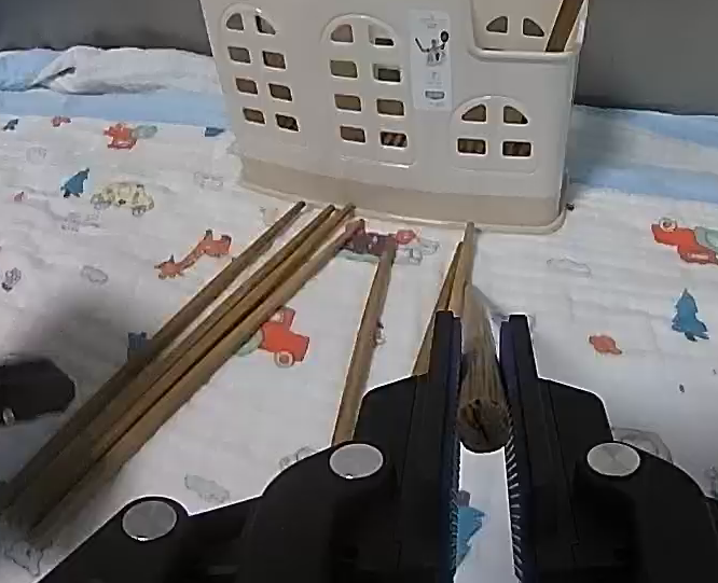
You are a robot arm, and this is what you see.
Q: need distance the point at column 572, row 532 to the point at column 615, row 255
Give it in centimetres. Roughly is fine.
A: 28
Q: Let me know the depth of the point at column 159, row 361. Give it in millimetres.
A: 311
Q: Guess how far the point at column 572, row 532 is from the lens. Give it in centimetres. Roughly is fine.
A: 8
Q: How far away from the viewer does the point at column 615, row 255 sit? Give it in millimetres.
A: 326
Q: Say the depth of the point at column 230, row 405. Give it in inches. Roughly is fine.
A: 11
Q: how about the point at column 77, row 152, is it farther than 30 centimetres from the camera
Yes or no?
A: yes
